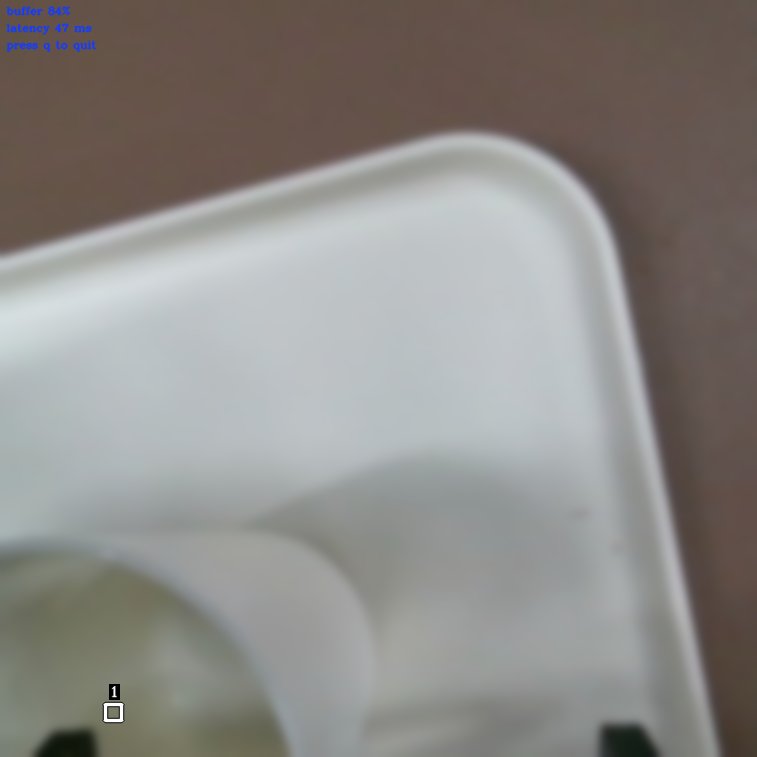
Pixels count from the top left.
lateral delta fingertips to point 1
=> 5.2 cm left
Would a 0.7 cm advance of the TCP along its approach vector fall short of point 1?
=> yes
